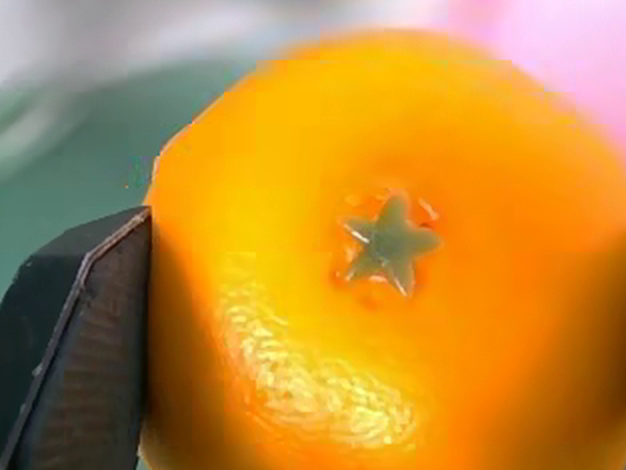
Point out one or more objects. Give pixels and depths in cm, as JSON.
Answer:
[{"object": "orange", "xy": [397, 307], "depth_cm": 8.4}]

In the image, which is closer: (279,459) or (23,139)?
(279,459)

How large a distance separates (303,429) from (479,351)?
0.064 feet

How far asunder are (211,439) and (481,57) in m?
0.057

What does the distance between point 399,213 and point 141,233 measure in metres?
0.029

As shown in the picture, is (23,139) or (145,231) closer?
(145,231)

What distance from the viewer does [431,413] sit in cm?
8.0

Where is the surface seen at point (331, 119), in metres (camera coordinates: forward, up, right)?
(0.092, 0.014, 0.002)

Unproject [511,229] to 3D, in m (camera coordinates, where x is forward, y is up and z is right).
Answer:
(0.086, 0.001, 0.021)

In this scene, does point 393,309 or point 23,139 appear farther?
point 23,139

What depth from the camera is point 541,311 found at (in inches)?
3.31

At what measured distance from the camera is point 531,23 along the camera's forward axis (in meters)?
0.260

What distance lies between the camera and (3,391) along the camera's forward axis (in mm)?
63

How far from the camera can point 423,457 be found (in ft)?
0.261

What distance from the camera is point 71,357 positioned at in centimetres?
6.8

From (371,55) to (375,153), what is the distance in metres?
0.016

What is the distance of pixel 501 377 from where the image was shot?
8.2cm

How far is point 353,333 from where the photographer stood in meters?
0.082
